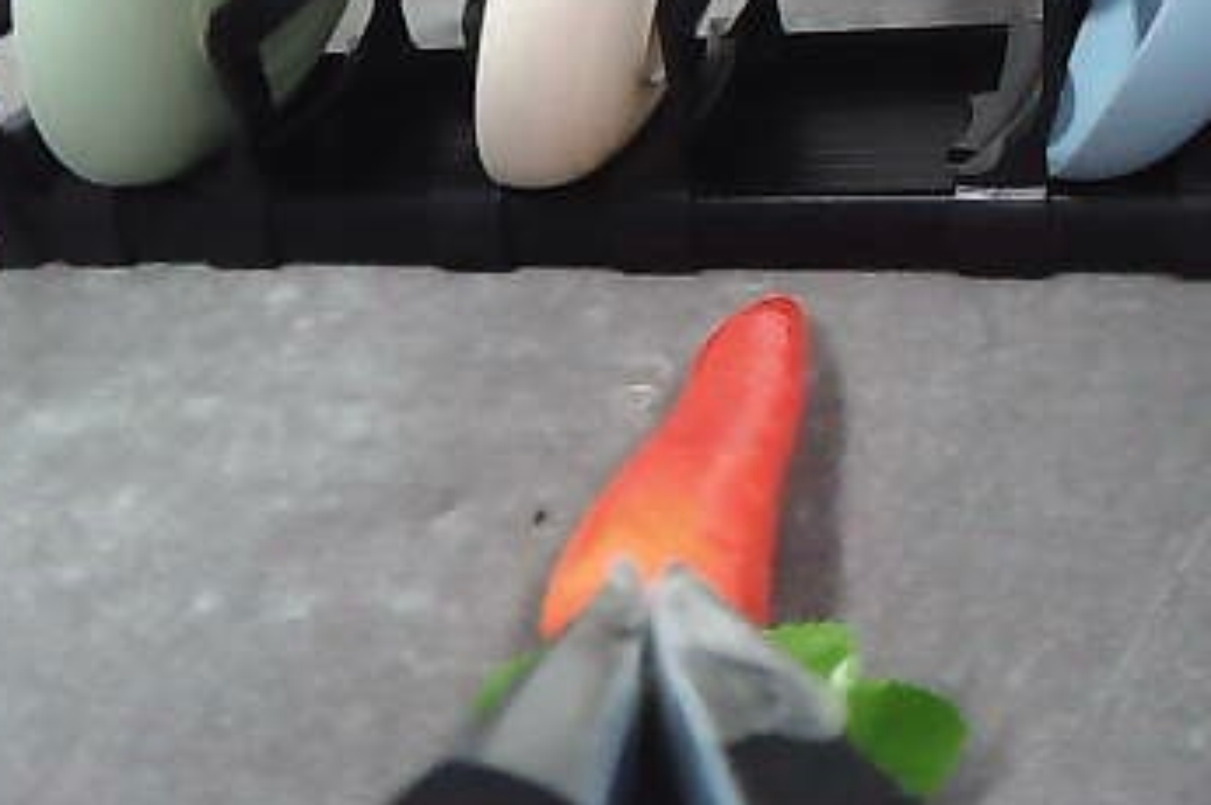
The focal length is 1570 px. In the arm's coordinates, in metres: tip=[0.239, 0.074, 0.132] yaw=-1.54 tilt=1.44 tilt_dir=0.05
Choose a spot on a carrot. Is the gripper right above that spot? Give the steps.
Carrot: pixel (698, 498)
Spot straight below the gripper: below the picture
Error right in the picture ≈ -0.002 m
Error up in the picture ≈ 0.133 m
Picture right, in the arm's axes = (cos(yaw), sin(yaw)) = (cos(-1.54), sin(-1.54)) = (0.031, -1.000)
Picture up, in the arm's axes = (-sin(yaw), cos(yaw)) = (1.000, 0.031)
Move = error right × picture right + error up × picture up = -0.002 × (0.031, -1.000) + 0.133 × (1.000, 0.031) = (0.133, 0.006) m
Target = tip + move = (0.239, 0.074) + (0.133, 0.006) = (0.372, 0.080) m
Distance to move = √(0.133² + 0.006²) = 0.133 m
Lined up (within 0.02 m)? 0.133 ≥ 0.02, so no
